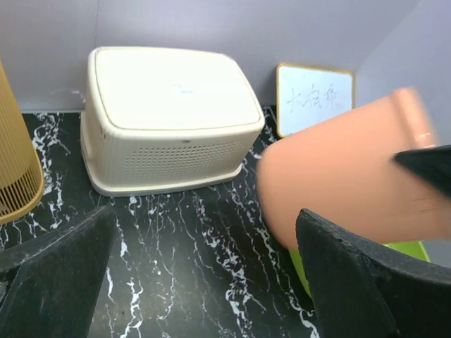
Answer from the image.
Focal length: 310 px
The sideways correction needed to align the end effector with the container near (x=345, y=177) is 18.8 cm to the right.
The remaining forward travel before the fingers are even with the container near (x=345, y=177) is 18.0 cm.
